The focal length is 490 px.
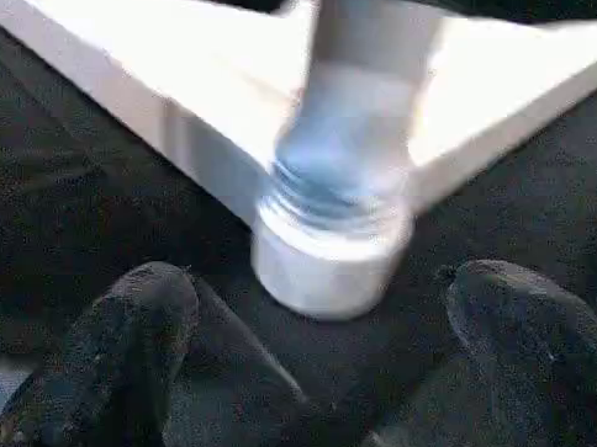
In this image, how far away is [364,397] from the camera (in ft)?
0.616

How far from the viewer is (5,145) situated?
0.270 m

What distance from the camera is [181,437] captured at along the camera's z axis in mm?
168

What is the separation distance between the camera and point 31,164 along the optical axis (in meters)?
0.262

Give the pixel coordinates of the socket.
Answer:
(332, 246)

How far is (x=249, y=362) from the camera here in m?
0.193

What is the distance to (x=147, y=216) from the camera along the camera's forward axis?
245 millimetres

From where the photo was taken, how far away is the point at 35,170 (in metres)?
0.259
